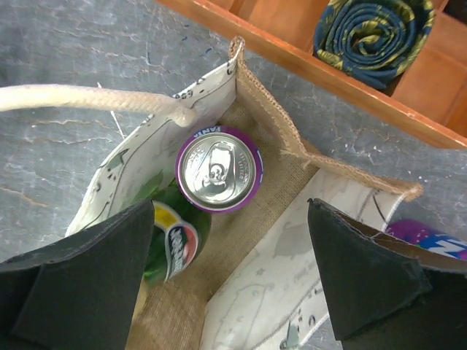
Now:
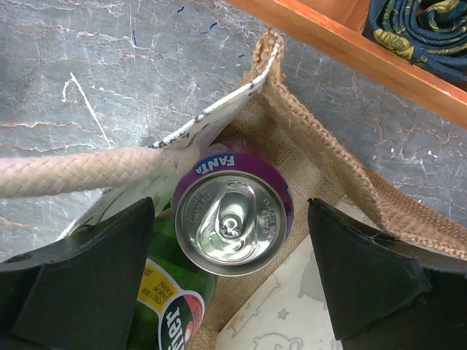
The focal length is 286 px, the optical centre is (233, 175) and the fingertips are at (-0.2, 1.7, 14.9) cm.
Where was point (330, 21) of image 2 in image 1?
[289, 46]
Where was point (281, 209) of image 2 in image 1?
[252, 162]
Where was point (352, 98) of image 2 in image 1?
[313, 105]
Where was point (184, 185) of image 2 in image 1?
[186, 143]
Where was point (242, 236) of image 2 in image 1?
[225, 180]
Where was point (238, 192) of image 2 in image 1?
[223, 147]
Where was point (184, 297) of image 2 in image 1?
[184, 228]
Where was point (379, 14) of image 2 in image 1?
[322, 42]
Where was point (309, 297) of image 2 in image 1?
[280, 255]
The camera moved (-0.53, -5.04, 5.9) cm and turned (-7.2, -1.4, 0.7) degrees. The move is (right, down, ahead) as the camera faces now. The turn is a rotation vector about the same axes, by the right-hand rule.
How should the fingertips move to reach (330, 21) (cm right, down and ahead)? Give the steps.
Match in image 1: (289, 46)
Lens distortion: small
With the camera's turn undone = (289, 46) rotated by (7.2, 1.4, -0.7) degrees = (299, -2)
Shift in x = 299 − 330 = -31 px
Pixels from centre = 299 − 233 = 66 px
Depth = (focal length × move right − pixels from centre × move ahead) / shift = (286 × (-0.53) − 66 × 5.9) / (-31) = (-151.58 − 389.4) / (-31) = -540.98 / (-31) = 17.5 cm
Right of the camera ≈ 6.0 cm
Down from the camera ≈ -9.6 cm
Offset = (right, down, depth) − fingertips = (6.0, -9.6, 17.5) − (-0.2, 1.7, 14.9) = (6.2, -11.3, 2.6) cm
Between the fingers? no
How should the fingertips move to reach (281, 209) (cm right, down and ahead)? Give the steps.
Match in image 1: (252, 162)
Lens distortion: small
With the camera's turn undone = (252, 162) rotated by (7.2, 1.4, -0.7) degrees = (259, 125)
Shift in y = 125 − 209 = -84 px
Pixels from centre = 125 − 175 = -50 px
Depth = (focal length × move down − pixels from centre × move ahead) / shift = (286 × (-5.04) − (-50) × 5.9) / (-84) = (-1441.44 − (-295)) / (-84) = -1146.44 / (-84) = 13.6 cm
Right of the camera = (x − centre x) × depth / focal length = (281 − 233) × 13.6 / 286 = 2.3 cm
Down from the camera = (y − centre y) × depth / focal length = (209 − 175) × 13.6 / 286 = 1.6 cm
Offset = (right, down, depth) − fingertips = (2.3, 1.6, 13.6) − (-0.2, 1.7, 14.9) = (2.5, -0.1, -1.3) cm
Between the fingers? maybe
